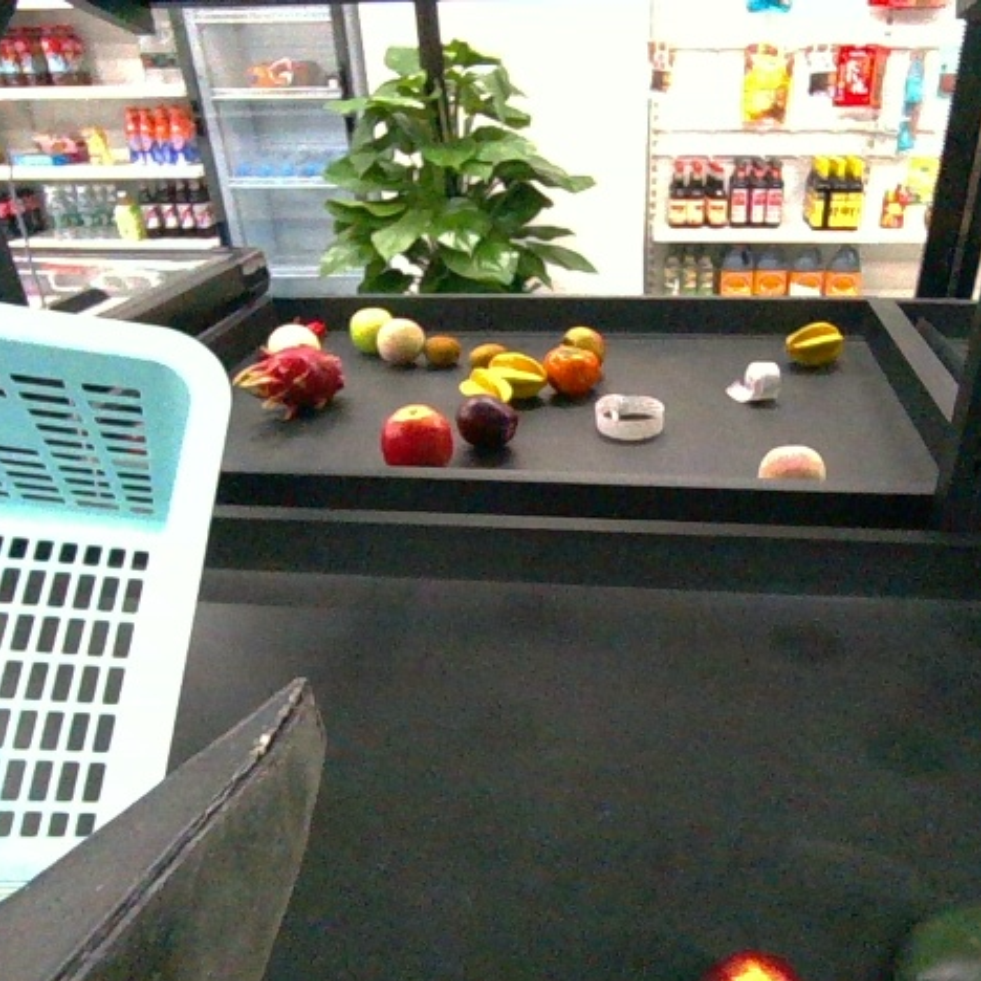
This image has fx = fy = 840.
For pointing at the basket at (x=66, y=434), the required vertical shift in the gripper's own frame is down.
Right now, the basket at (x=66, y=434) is 0.418 m from the gripper tips.
